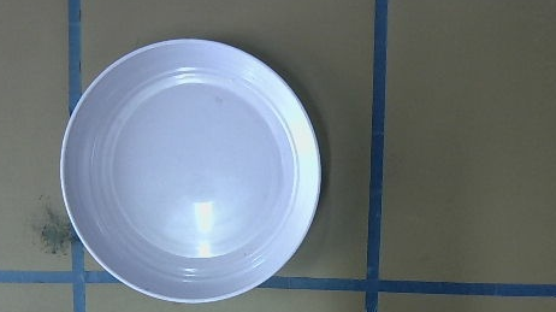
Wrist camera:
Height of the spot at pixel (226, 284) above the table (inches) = 0.7
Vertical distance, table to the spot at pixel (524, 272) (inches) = 0.0
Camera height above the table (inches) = 17.5
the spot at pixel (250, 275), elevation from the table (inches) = 0.6
